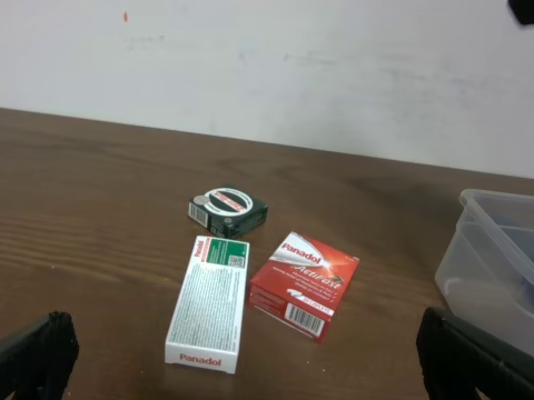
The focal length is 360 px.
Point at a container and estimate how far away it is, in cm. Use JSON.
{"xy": [523, 233], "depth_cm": 33.6}
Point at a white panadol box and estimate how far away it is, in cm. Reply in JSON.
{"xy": [205, 328], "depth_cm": 25.7}
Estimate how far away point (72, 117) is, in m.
0.604
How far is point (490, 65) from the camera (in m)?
0.524
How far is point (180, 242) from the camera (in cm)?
36.8
